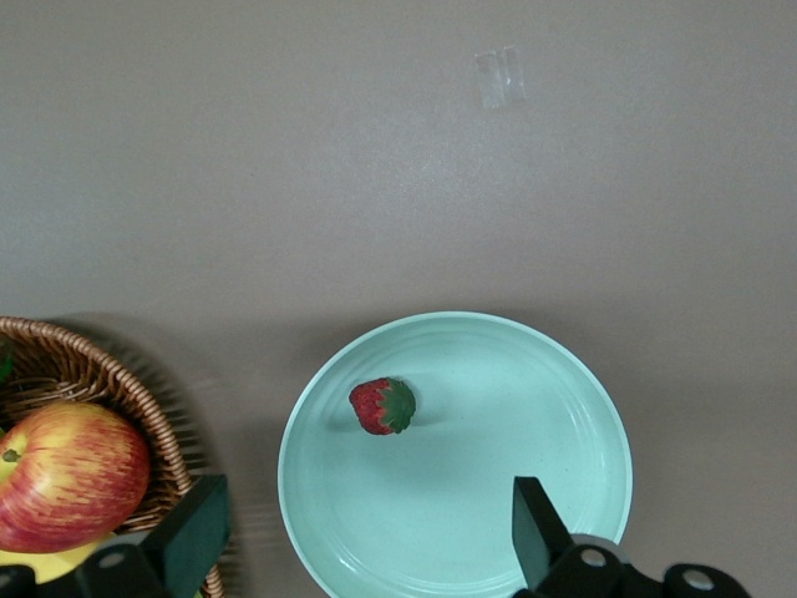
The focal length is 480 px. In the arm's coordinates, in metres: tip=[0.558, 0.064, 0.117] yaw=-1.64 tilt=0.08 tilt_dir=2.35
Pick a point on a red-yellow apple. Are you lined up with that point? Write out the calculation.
Red-yellow apple: pixel (69, 474)
Going straight down, the gripper lands at: (393, 393)
Error right in the picture ≈ -0.152 m
Error up in the picture ≈ -0.026 m
Picture right, in the arm's axes = (cos(yaw), sin(yaw)) = (cos(-1.64), sin(-1.64)) = (-0.069, -0.998)
Picture up, in the arm's axes = (-sin(yaw), cos(yaw)) = (0.998, -0.069)
Move = error right · picture right + error up · picture up = -0.152 · (-0.069, -0.998) + (-0.026) · (0.998, -0.069) = (-0.015, 0.153) m
Target = tip + move = (0.558, 0.064) + (-0.015, 0.153) = (0.543, 0.217) m
Length of the move = √((-0.015)² + 0.153²) = 0.154 m
Lined up (within 0.02 m)? 0.154 ≥ 0.02, so no
